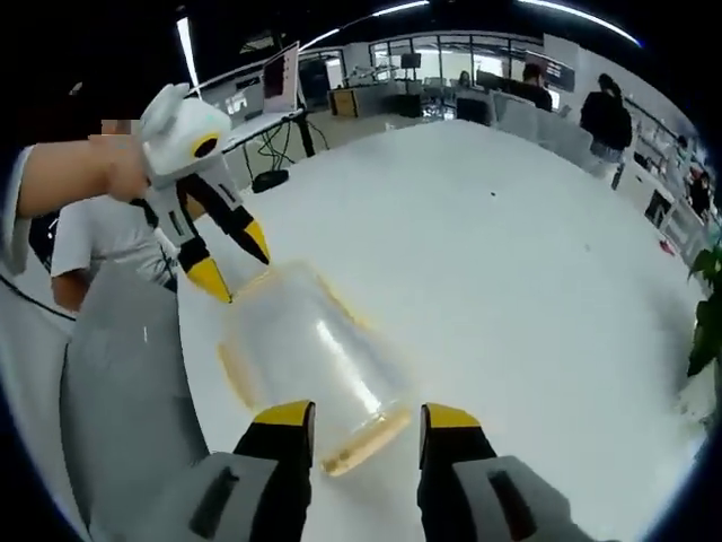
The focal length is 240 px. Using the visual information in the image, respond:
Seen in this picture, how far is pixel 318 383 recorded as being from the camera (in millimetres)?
221

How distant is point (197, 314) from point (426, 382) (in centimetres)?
33.3

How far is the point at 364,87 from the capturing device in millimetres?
3501

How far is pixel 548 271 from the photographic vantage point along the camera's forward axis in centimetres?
25.8

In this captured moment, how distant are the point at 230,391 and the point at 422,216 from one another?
0.366 meters

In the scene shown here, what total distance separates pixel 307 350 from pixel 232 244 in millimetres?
283

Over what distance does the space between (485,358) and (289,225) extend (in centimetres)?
36.6

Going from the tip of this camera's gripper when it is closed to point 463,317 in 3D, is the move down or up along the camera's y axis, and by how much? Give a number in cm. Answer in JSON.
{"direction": "up", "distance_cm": 2.3}

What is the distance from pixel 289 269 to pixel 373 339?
0.164m

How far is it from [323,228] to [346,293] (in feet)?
0.472

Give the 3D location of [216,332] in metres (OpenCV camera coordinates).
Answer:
(-0.200, 0.061, 0.277)

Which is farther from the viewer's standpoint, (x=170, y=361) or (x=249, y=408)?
(x=170, y=361)

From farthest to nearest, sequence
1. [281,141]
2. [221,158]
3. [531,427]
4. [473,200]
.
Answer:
[281,141] > [473,200] > [221,158] > [531,427]

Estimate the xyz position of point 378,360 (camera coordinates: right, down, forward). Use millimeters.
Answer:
(16, 72, 228)

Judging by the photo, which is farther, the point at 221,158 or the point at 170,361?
the point at 170,361

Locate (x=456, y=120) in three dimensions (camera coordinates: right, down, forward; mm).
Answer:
(415, -740, 799)

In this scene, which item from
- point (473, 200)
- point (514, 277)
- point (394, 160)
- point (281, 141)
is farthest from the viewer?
point (281, 141)

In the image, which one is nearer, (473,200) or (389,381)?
(389,381)

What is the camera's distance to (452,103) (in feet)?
11.282

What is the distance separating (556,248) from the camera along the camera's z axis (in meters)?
0.281

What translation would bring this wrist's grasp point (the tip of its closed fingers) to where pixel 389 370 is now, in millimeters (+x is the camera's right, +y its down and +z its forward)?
(15, 25, 91)

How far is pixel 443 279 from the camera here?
10.92 inches

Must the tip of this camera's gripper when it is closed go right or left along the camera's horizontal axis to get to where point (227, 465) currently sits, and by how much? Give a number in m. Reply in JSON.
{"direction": "left", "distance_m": 0.050}

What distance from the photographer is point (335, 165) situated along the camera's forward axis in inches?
21.49

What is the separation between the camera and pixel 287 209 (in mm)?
438

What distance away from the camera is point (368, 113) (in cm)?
396.2

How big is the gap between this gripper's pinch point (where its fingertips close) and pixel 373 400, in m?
0.090
